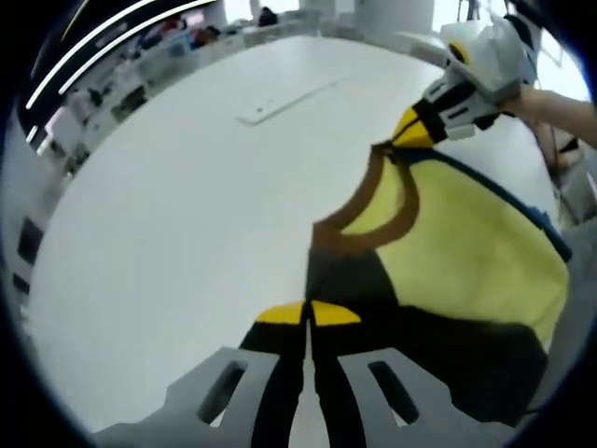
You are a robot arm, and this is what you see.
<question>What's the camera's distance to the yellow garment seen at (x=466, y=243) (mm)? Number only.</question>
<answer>135</answer>
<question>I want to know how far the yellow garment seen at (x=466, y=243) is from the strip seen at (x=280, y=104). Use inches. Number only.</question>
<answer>12.5</answer>
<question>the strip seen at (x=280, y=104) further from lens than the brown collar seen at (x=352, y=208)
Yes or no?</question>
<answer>Yes</answer>
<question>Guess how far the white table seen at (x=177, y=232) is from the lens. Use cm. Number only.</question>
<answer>17.5</answer>
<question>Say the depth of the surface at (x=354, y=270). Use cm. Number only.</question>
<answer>13.5</answer>
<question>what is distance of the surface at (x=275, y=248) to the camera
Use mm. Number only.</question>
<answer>163</answer>
